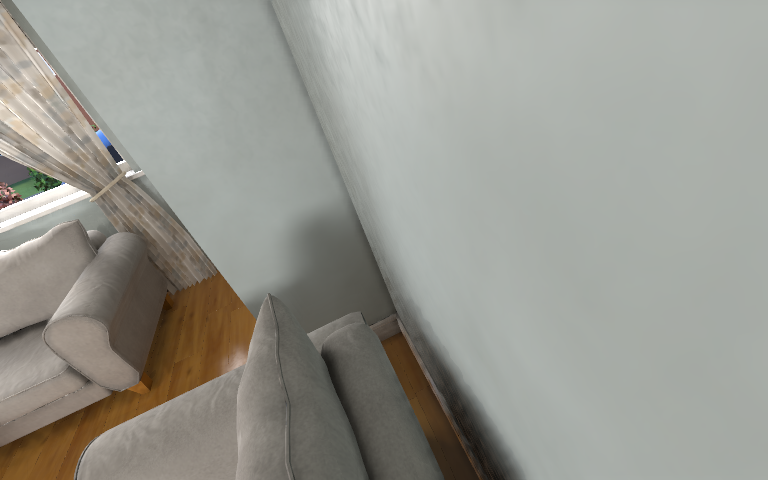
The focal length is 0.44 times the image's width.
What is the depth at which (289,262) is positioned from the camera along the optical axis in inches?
54.96

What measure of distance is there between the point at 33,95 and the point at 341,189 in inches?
74.81

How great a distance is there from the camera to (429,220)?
0.410 meters

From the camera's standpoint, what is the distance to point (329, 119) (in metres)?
0.895

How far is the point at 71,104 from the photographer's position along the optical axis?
1952 mm

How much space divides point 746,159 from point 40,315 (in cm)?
285.4

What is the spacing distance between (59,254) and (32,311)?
378 mm

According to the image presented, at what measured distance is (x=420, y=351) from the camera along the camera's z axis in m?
1.412

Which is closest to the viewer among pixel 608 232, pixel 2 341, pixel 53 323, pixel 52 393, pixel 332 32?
pixel 608 232

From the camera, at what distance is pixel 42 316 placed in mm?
2025

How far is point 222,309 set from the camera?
7.755ft

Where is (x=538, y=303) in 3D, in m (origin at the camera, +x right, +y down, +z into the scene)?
(0.105, 0.043, 0.239)

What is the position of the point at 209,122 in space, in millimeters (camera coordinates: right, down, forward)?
(-531, -358, 1072)

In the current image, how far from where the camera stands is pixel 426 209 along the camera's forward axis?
40.2cm

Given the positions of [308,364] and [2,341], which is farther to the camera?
[2,341]

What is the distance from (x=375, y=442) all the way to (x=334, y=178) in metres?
0.889

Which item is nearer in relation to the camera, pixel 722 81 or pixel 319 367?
pixel 722 81

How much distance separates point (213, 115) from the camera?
3.500 feet

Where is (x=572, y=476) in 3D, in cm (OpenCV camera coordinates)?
(17.6, 22.1, 32.9)

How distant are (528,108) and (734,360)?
0.121m

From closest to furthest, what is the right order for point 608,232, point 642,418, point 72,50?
point 608,232, point 642,418, point 72,50

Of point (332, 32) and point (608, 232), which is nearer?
point (608, 232)

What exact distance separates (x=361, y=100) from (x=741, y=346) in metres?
0.443
